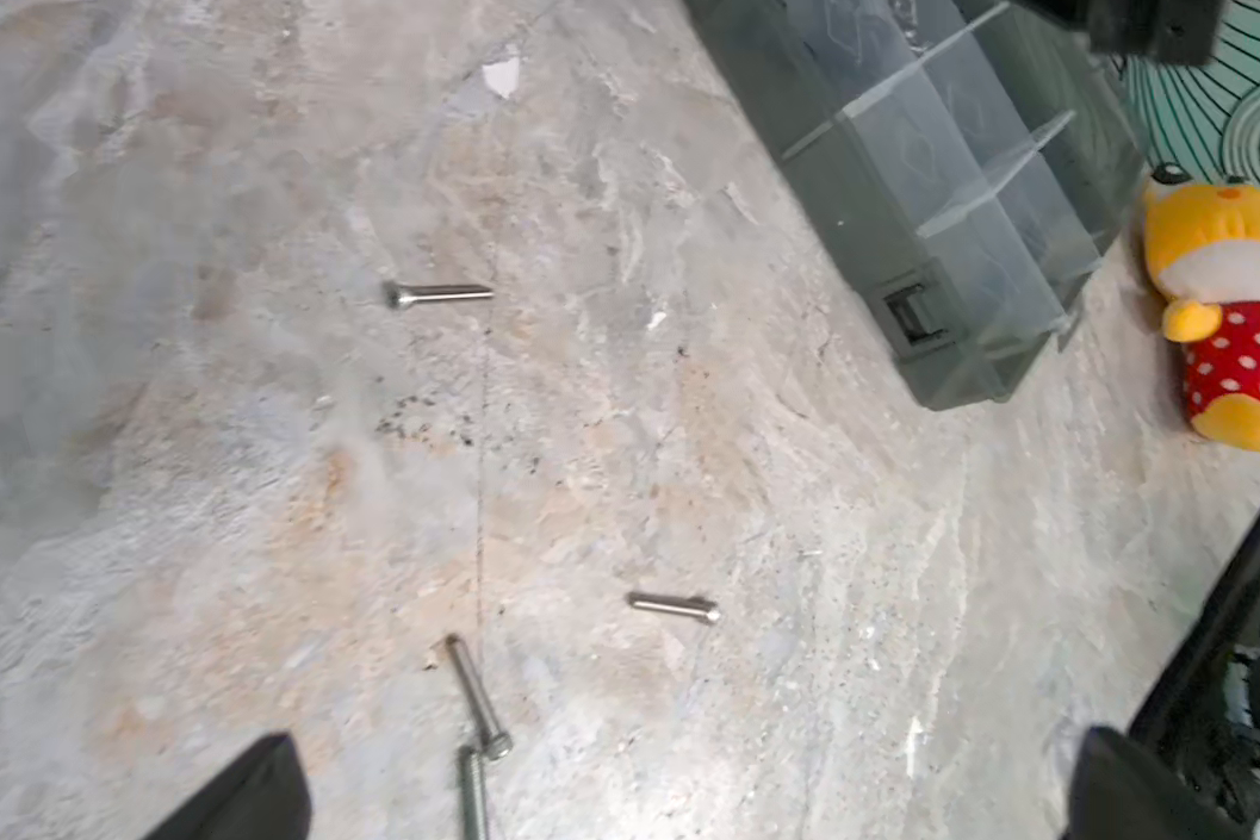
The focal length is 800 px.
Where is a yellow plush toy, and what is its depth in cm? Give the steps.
Pixel: (1228, 256)
Endpoints: (1219, 186), (1252, 450)
Span in pixels = √((1252 − 1219)² + (450 − 186)²) = 266 px
True span ≈ 17.0 cm
Depth = focal length × true span / span in pixels = 800 × 17.0 / 266 = 51.1 cm
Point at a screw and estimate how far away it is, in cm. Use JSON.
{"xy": [458, 649], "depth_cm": 25.2}
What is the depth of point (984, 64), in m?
0.442
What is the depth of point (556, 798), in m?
0.257
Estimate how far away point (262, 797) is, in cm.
8.4
